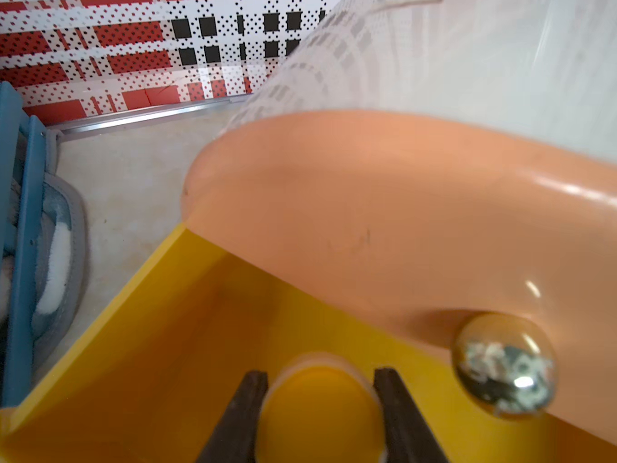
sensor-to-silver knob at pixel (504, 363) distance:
68 mm
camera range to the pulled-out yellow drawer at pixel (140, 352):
129 mm
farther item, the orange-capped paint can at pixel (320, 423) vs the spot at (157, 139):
the spot at (157, 139)
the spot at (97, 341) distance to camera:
105 mm
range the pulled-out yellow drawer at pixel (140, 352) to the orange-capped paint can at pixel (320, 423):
88 mm
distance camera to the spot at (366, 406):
77 mm
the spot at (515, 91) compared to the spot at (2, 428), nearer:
the spot at (515, 91)
